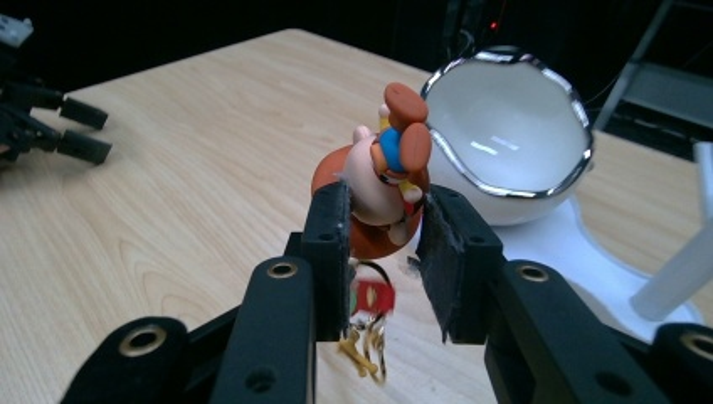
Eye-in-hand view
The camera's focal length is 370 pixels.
depth check: the surface at x=276, y=41 vs the surface at x=480, y=21, which is farther
surface at x=480, y=21
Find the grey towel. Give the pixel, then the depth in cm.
no grey towel in this image
